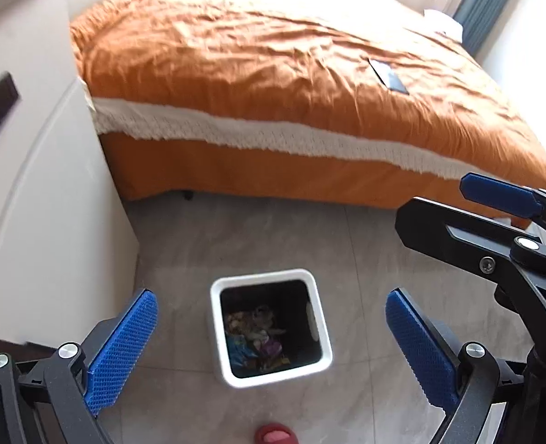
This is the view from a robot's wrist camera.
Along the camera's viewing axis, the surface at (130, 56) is 45.6 centimeters out.
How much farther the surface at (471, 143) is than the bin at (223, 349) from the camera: 18.5 centimeters.
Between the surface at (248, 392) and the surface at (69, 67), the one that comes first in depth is the surface at (69, 67).
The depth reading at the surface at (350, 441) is 63.1 centimeters.
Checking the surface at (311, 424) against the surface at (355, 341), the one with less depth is the surface at (311, 424).
